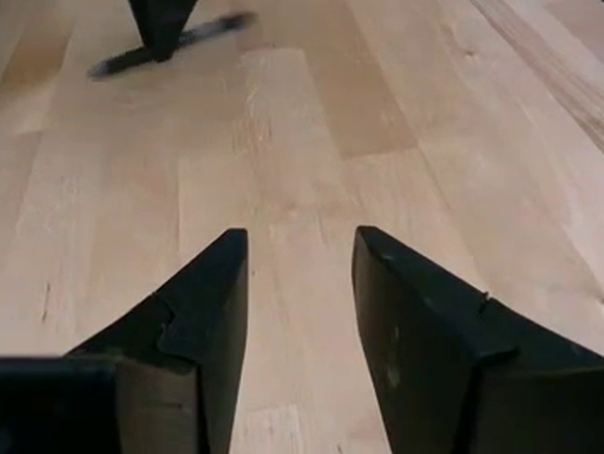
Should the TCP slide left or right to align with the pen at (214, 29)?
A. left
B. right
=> A
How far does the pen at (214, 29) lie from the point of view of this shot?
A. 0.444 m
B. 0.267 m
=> A
